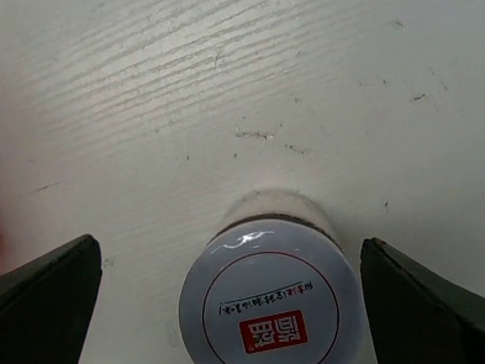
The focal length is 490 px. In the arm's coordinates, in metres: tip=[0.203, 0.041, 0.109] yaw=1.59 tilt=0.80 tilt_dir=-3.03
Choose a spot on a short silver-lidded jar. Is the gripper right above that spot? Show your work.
Short silver-lidded jar: pixel (272, 312)
Going straight down, the gripper lands at: (233, 243)
Offset right in the image ≈ 0.013 m
Offset up in the image ≈ -0.022 m
Image right, in the arm's axes = (cos(yaw), sin(yaw)) = (cos(1.59), sin(1.59)) = (-0.019, 1.000)
Image up, in the arm's axes = (-sin(yaw), cos(yaw)) = (-1.000, -0.019)
Move = offset right × image right + offset up × image up = 0.013 × (-0.019, 1.000) + (-0.022) × (-1.000, -0.019) = (0.022, 0.013) m
New position = tip + move = (0.203, 0.041) + (0.022, 0.013) = (0.225, 0.054) m
Distance to move = √(0.022² + 0.013²) = 0.026 m
Lined up (within 0.02 m)? 0.026 ≥ 0.02, so no
